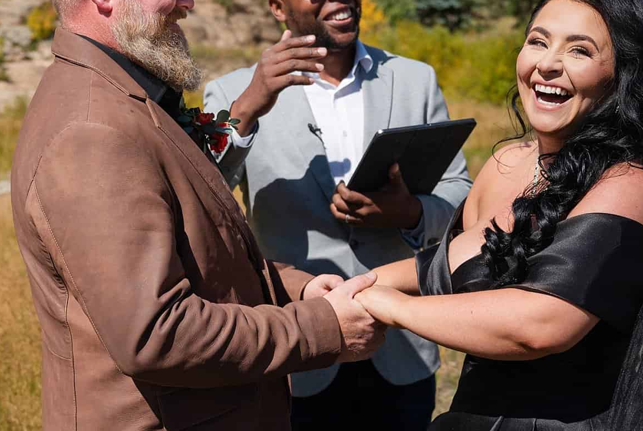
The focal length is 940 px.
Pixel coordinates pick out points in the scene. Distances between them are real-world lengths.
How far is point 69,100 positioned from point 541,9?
44.6 inches

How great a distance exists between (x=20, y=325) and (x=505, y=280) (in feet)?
14.1

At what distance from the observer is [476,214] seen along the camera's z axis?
2.62m

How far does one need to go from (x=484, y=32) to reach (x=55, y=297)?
34.3m

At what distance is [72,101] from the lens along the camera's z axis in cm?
205

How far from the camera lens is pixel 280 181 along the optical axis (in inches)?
128

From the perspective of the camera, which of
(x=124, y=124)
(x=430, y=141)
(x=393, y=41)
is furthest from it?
(x=393, y=41)

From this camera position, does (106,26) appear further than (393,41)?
No

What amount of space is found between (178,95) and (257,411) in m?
0.81

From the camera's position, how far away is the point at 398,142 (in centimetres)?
290

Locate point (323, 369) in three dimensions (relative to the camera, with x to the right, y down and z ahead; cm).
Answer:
(1, 51, 313)

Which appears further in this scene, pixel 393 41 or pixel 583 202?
pixel 393 41

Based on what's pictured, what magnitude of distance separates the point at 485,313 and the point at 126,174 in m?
0.83

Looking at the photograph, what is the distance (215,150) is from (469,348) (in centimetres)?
106

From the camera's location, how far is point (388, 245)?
3252mm

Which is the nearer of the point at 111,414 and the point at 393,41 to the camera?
the point at 111,414

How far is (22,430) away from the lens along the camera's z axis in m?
4.56

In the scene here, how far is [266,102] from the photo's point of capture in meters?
2.97

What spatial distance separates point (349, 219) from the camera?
10.0ft

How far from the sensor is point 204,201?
2.13 metres

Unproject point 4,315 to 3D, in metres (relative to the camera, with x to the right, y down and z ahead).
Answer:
(-1.94, 0.62, 5.85)

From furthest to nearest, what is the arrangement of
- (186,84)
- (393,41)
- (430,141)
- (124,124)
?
(393,41) → (430,141) → (186,84) → (124,124)

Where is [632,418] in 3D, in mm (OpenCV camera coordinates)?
(714, 466, 2130)
